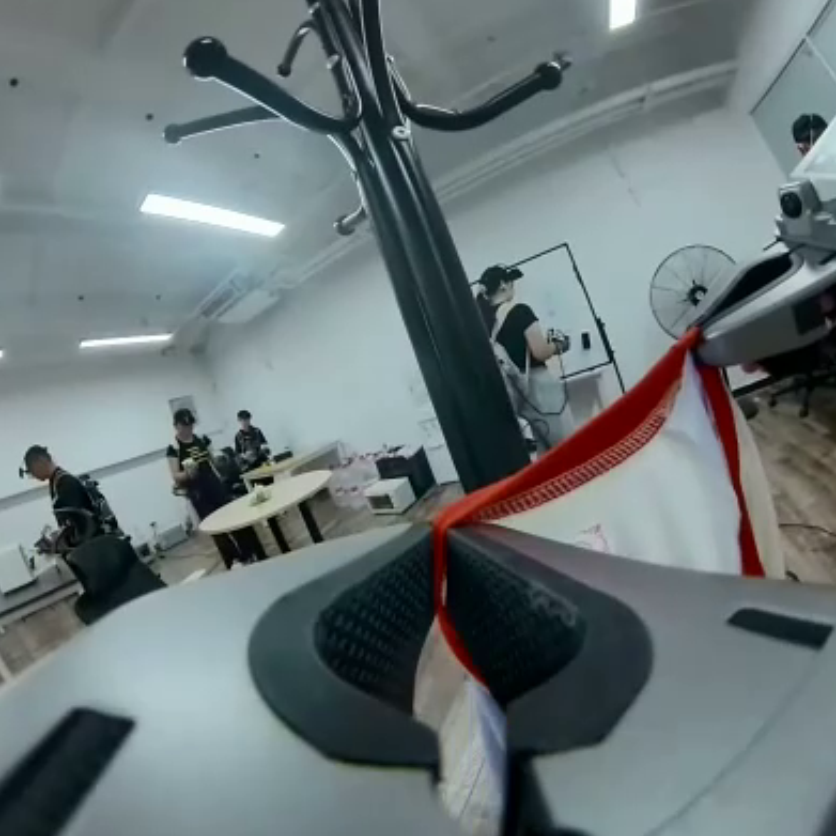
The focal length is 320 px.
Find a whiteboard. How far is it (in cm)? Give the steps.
Pixel: (550, 289)
Edges: (537, 254), (578, 373)
Apparent size = sqrt((578 - 537)**2 + (373 - 254)**2) = 126 px
Real size ~ 90.3 cm
Depth = focal length * real size / apparent size = 320 * 90.3 / 126 = 229.3 cm
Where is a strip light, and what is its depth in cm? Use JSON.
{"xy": [155, 204], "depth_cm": 156.8}
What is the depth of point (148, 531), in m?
3.491
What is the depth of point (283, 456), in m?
3.855
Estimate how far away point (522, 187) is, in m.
2.935
